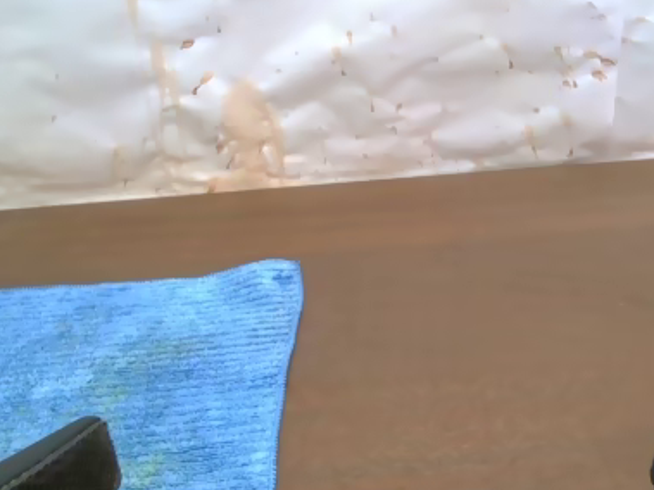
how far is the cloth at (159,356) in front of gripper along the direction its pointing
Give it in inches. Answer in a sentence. The fingertips would come level with the cloth after a forward move of 8.8 inches.
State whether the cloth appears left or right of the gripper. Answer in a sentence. To bring the tool in line with the cloth, nudge it left.
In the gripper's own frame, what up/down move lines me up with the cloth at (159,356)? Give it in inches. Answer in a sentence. The up/down move of the end effector in its own frame that lines it up with the cloth at (159,356) is 6.3 inches down.
